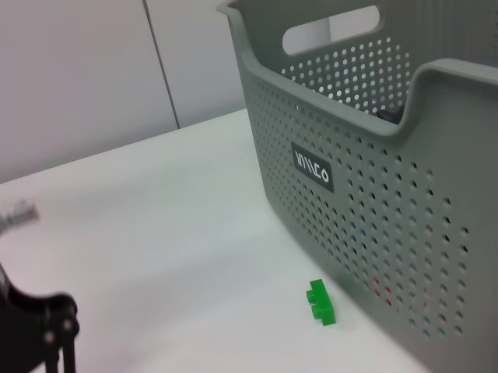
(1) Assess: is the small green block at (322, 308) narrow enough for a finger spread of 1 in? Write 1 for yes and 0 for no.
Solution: 1
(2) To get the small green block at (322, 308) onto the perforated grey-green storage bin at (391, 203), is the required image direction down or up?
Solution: Up
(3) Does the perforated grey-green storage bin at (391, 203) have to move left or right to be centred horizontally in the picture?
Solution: Left
